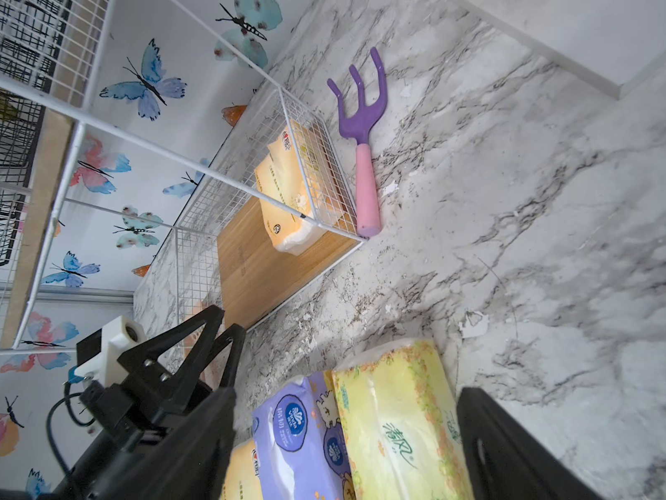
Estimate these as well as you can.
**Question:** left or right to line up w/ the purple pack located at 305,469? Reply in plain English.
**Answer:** Confirmed: left.

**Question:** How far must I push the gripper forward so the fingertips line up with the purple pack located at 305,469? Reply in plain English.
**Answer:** Something like 0.076 m.

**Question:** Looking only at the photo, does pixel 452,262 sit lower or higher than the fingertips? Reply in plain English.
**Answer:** In the photo, pixel 452,262 appears higher than the fingertips.

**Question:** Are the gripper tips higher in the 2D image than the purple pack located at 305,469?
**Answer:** Yes.

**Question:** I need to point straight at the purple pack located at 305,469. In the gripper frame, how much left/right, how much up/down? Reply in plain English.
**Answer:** It's 0.031 m left and 0.184 m down in the gripper's frame.

